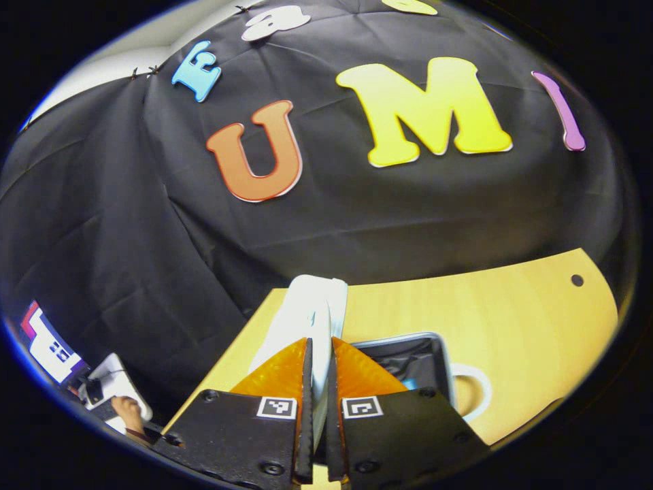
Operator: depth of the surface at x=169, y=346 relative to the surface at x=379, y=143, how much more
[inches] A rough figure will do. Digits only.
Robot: 8
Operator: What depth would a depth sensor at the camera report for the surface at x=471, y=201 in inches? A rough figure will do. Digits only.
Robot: 15
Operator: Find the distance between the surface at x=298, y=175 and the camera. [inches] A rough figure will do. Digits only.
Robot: 20
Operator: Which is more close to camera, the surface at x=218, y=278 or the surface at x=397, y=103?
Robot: surface at x=397, y=103
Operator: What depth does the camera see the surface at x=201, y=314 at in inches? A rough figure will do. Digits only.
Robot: 27
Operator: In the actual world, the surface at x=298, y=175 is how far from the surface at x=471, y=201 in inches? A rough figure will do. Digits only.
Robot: 16
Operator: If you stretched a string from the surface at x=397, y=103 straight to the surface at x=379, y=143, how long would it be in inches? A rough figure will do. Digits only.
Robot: 5
